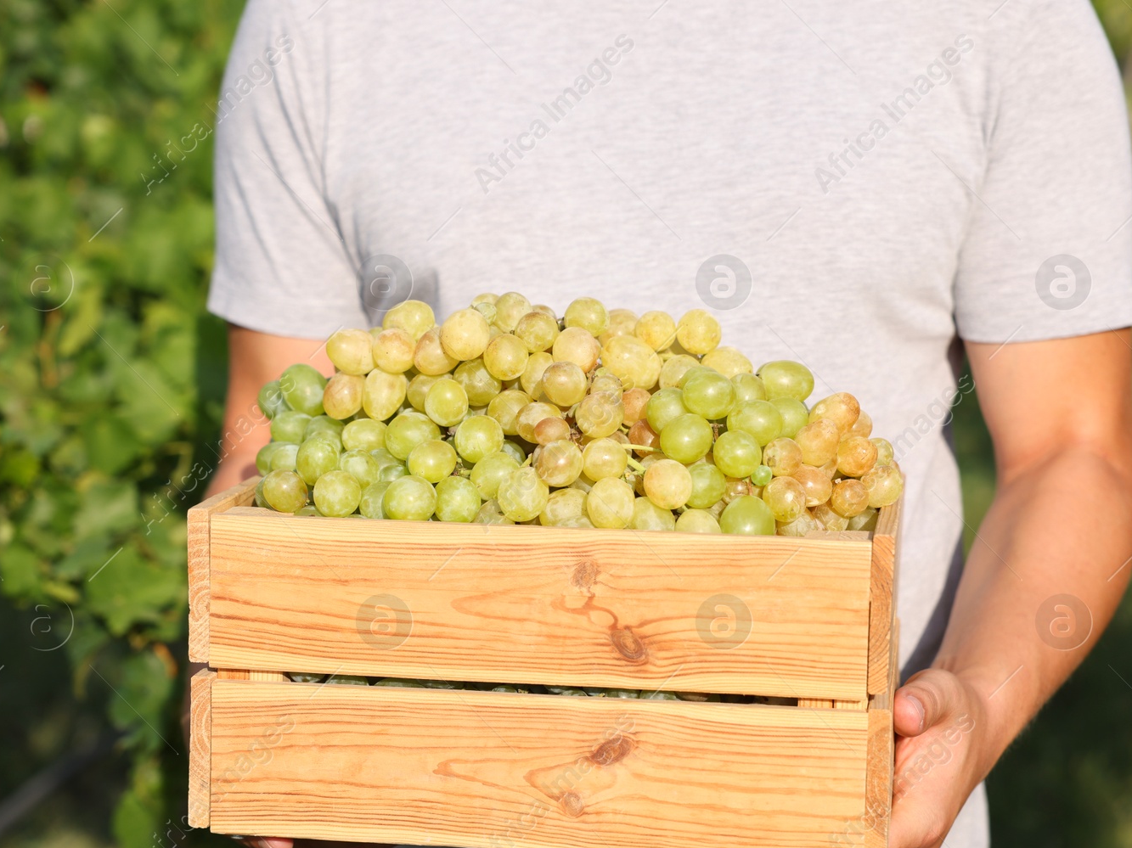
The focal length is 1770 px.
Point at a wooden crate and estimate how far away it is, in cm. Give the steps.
Pixel: (552, 643)
Opposite edges: (194, 659), (889, 708)
Apparent size = sqrt((889 - 194)^2 + (708 - 659)^2) = 697 px
Physical size: about 37.0 cm
Depth = focal length * physical size / apparent size = 1770 * 37.0 / 697 = 94.0 cm
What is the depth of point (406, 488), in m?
0.949
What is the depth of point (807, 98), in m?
1.146
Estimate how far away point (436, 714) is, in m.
0.949
